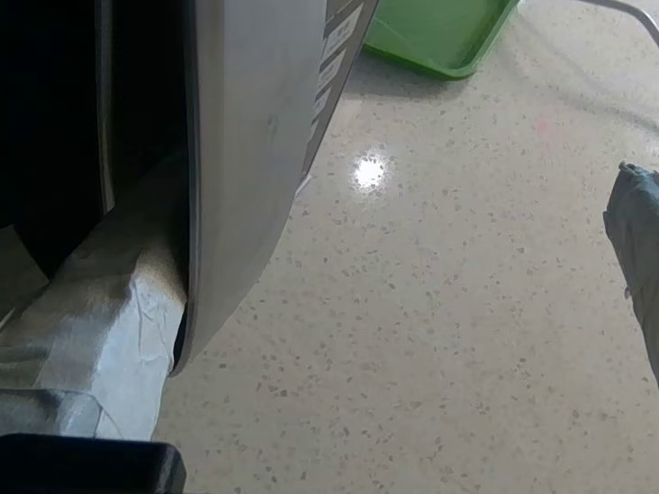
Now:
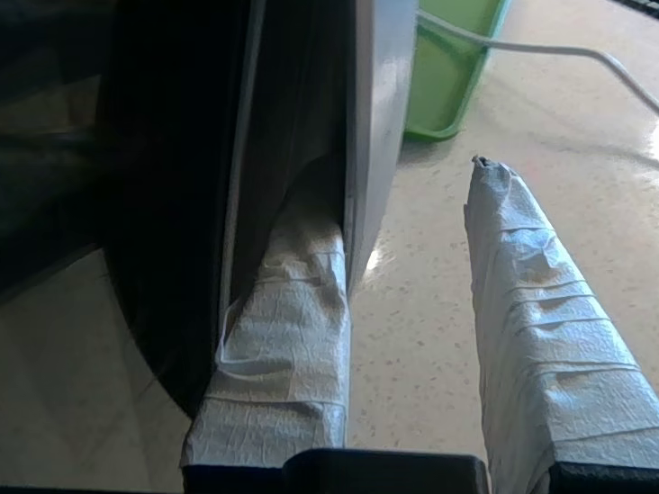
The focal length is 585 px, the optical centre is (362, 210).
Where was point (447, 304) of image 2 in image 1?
[427, 251]
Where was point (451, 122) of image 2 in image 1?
[468, 62]
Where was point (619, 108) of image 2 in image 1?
[649, 73]
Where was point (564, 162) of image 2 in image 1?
[578, 122]
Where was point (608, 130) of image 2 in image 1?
[631, 95]
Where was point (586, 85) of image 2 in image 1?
[620, 43]
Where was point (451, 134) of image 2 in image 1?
[466, 74]
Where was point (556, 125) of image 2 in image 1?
[579, 81]
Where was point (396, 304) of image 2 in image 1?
[375, 243]
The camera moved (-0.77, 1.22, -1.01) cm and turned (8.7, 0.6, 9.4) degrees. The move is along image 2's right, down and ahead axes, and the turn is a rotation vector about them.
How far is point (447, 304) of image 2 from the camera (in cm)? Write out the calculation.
Same point in image 1: (427, 251)
Lens distortion: small
Without the rotation = (427, 251) rotated by (-8.7, -0.6, -9.4) degrees = (435, 330)
Disparity in y = 330 - 304 = 26 px
Pixels from centre = 330 - 210 = 120 px
Depth = (focal length × move down - pixels from centre × move ahead) / disparity = (585 × 1.22 - 120 × (-1.01)) / 26 = (713.7 - (-121.2)) / 26 = 834.9 / 26 = 32.1 cm
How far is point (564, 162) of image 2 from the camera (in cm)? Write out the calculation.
Same point in image 1: (578, 122)
Lens distortion: small
Without the rotation = (578, 122) rotated by (-8.7, -0.6, -9.4) degrees = (558, 178)
Disparity in y = 178 - 162 = 16 px
Pixels from centre = 178 - 210 = -32 px
Depth = (focal length × move down - pixels from centre × move ahead) / disparity = (585 × 1.22 - (-32) × (-1.01)) / 16 = (713.7 - 32.32) / 16 = 681.38 / 16 = 42.6 cm
